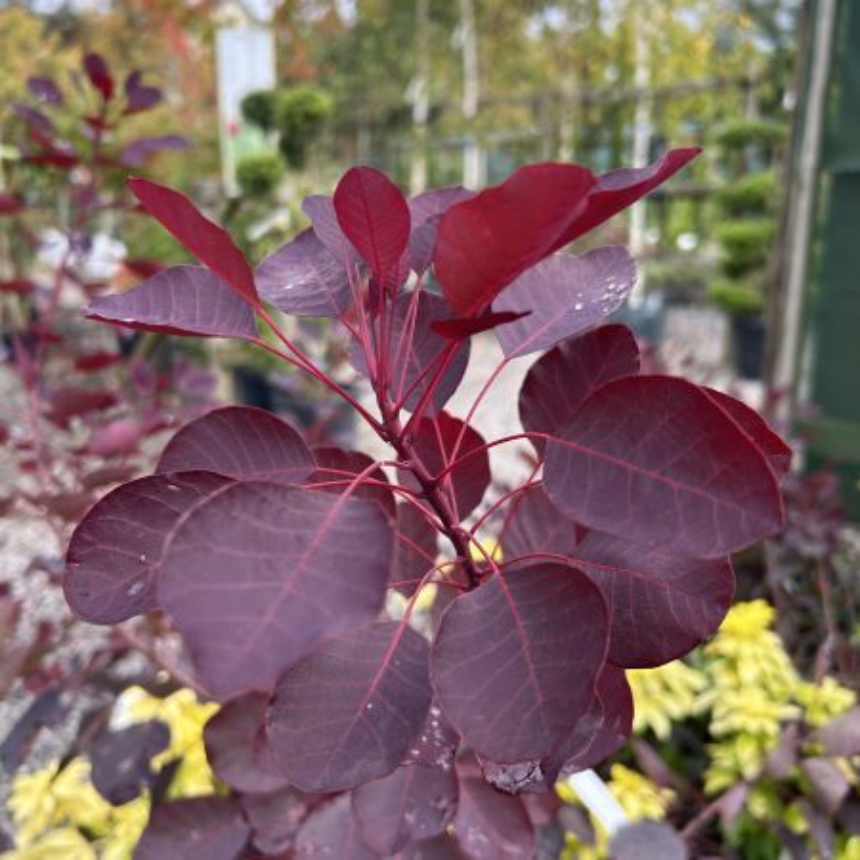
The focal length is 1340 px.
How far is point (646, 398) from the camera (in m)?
0.393
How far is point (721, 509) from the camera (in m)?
0.387
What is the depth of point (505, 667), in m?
0.398
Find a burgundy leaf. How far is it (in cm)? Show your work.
Location: (664, 469)
Edges: (555, 436), (782, 513)
Apparent span = √((782 - 555)² + (513 - 436)²) = 240 px
Actual span ≈ 7.0 cm
Distance = focal length · actual span / apparent span = 1340 · 7.0 / 240 = 39.1 cm
